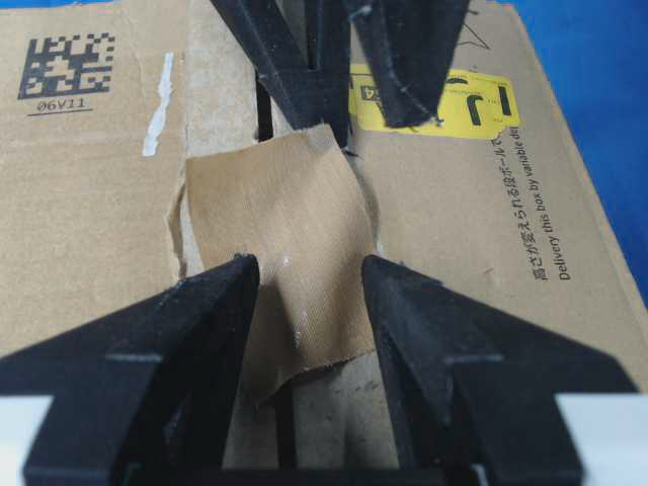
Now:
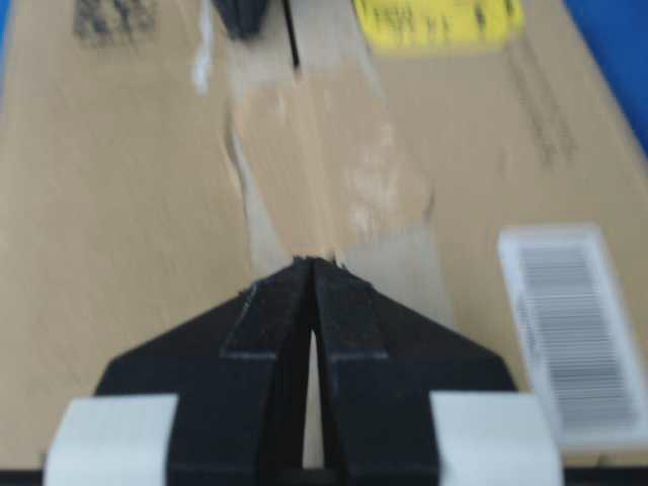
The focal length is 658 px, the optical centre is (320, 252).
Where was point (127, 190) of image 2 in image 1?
[55, 285]
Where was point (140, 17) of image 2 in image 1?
[92, 72]
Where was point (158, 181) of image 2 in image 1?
[93, 277]
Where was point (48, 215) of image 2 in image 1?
out of view
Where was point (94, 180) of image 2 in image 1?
[19, 269]
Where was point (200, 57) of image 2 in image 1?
[156, 127]
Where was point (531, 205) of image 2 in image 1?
hidden
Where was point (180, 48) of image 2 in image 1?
[134, 113]
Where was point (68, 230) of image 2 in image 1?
out of view
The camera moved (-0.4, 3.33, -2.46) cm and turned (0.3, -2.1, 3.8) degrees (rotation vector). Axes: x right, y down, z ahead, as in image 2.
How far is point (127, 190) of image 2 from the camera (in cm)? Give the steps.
In image 1: (55, 285)
Lens distortion: small
Corrected for the turn = (55, 285) rotated by (-0.3, 2.1, -3.8) degrees = (85, 304)
Disparity in y = 304 - 190 = 114 px
Pixels from centre = 304 - 252 = 52 px
Depth = (focal length * move down - pixels from centre * move ahead) / disparity = (658 * 3.33 - 52 * (-2.46)) / 114 = (2191.14 - (-127.92)) / 114 = 2319.06 / 114 = 20.3 cm
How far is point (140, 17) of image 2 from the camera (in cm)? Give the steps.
In image 1: (92, 72)
Lens distortion: small
Corrected for the turn = (92, 72) rotated by (-0.3, 2.1, -3.8) degrees = (108, 92)
Disparity in y = 92 - 17 = 75 px
Pixels from centre = 92 - 252 = -160 px
Depth = (focal length * move down - pixels from centre * move ahead) / disparity = (658 * 3.33 - (-160) * (-2.46)) / 75 = (2191.14 - 393.6) / 75 = 1797.54 / 75 = 24.0 cm
